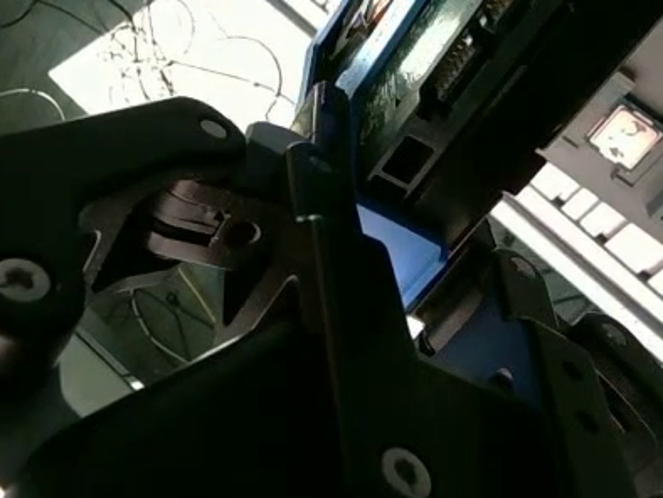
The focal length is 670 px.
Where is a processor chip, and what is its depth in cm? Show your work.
Location: (628, 133)
Opposite edges: (605, 157), (647, 116)
Apparent size = sqrt((647 - 605)^2 + (157 - 116)^2) = 59 px
Real size ≈ 3.5 cm
Depth = focal length * real size / apparent size = 670 * 3.5 / 59 = 39.7 cm
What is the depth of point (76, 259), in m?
0.077
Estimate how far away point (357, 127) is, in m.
0.142
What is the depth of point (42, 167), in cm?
8.6
